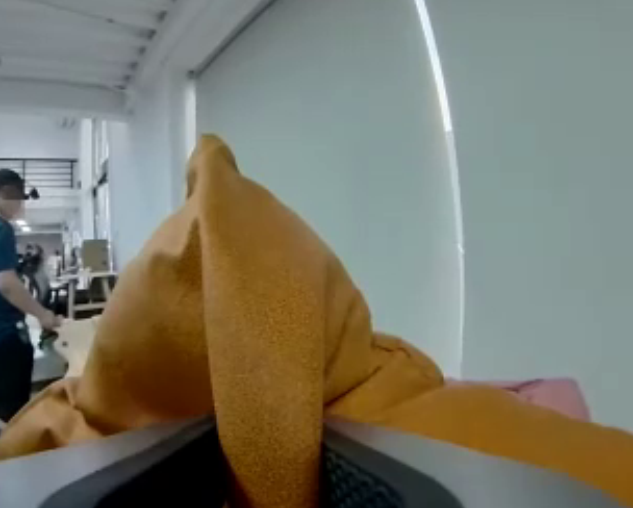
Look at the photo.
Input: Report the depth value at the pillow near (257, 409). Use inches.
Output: Roughly 3.3 inches from the viewpoint.
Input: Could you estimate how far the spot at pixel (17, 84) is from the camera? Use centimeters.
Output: Roughly 176.7 centimeters.
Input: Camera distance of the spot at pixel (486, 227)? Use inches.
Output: About 36.2 inches from the camera.
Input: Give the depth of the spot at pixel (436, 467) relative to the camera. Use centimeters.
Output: About 7.0 centimeters from the camera.
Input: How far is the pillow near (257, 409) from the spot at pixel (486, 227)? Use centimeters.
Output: Roughly 99.7 centimeters.
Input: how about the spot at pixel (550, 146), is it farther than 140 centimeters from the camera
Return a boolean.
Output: False
